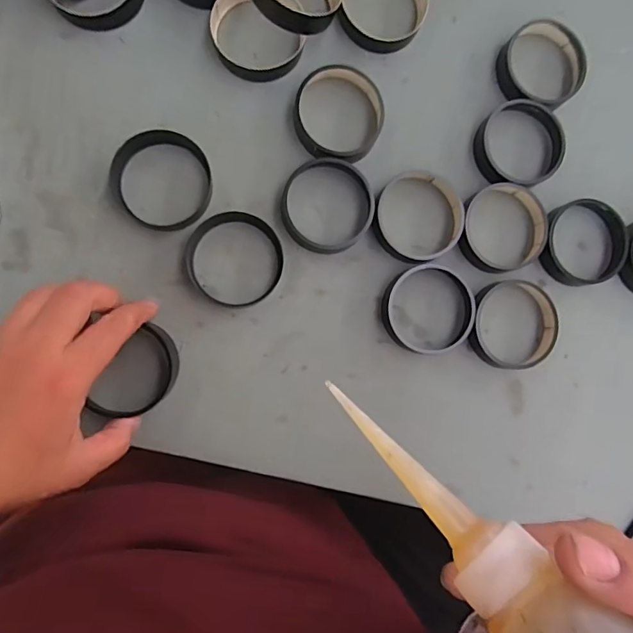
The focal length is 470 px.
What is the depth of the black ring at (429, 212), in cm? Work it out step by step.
Edges: (418, 171), (418, 263)
Physical size ≈ 7.2 cm
Size in pixels = 263 − 171 = 92 px
Distance = focal length × physical size / size in pixels = 470 × 7.2 / 92 = 36.8 cm
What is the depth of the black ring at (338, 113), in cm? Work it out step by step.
Edges: (339, 64), (339, 159)
Physical size ≈ 7.3 cm
Size in pixels = 159 − 64 = 95 px
Distance = focal length × physical size / size in pixels = 470 × 7.3 / 95 = 36.1 cm
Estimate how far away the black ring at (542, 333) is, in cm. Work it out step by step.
Edges: (470, 331), (558, 331)
Physical size ≈ 7.0 cm
Size in pixels = 558 − 470 = 88 px
Distance = focal length × physical size / size in pixels = 470 × 7.0 / 88 = 37.4 cm
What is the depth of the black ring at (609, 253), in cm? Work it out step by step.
Edges: (539, 256), (626, 256)
Physical size ≈ 7.0 cm
Size in pixels = 626 − 539 = 87 px
Distance = focal length × physical size / size in pixels = 470 × 7.0 / 87 = 37.8 cm
